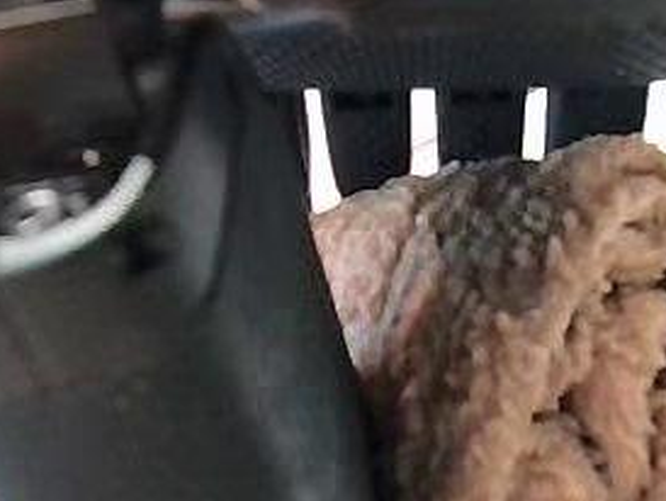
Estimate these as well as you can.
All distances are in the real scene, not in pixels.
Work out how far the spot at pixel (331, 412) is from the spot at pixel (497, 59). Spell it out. thirty-four millimetres
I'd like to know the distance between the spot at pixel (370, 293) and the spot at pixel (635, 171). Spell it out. thirty-one millimetres
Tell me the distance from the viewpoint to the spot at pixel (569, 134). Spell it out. ninety-two millimetres
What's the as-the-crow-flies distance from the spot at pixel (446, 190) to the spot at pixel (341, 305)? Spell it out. eighteen millimetres
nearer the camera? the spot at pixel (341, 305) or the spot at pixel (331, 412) the spot at pixel (331, 412)
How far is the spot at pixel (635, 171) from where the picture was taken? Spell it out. seventy-four millimetres
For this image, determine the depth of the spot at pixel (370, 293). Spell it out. eighty-three millimetres
